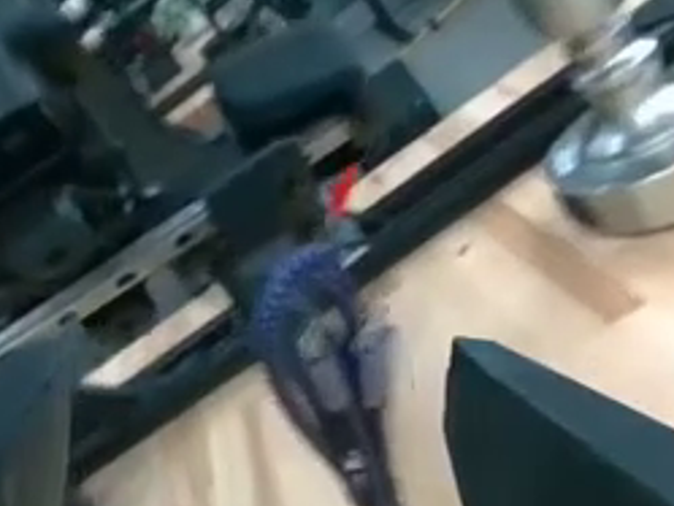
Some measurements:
1. Need depth of the surface at (50, 501) from the camera. (Unit: cm)
9.2 centimetres
2. how much further back is the surface at (133, 391) compared to the surface at (621, 120)
(Unit: cm)
13.7 centimetres
3. ok so the surface at (28, 323) and the surface at (483, 36), which one is further away from the camera in this shot
the surface at (483, 36)
